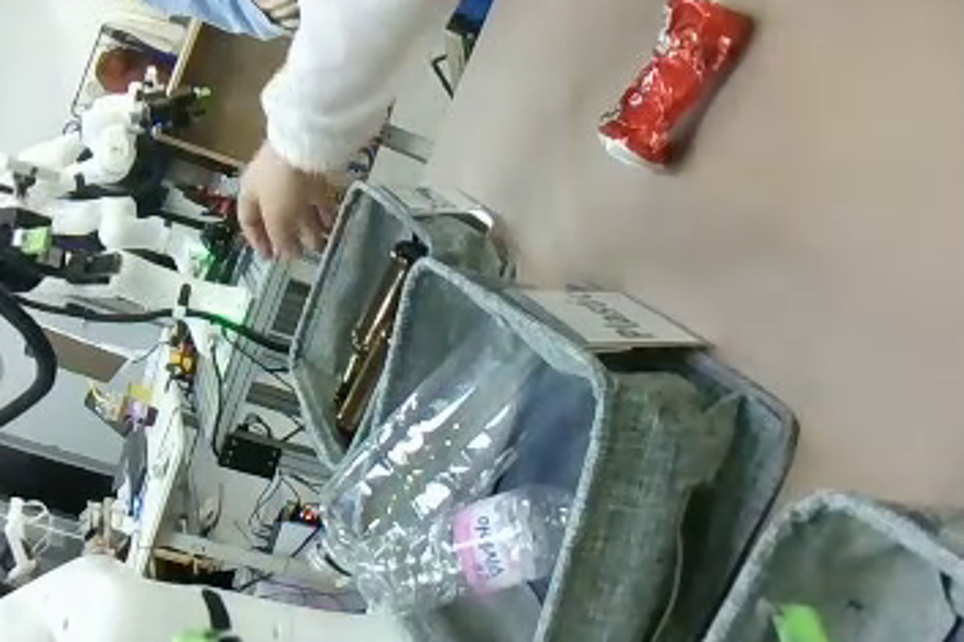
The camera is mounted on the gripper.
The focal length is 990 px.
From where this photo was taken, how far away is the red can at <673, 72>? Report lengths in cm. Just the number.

61.1

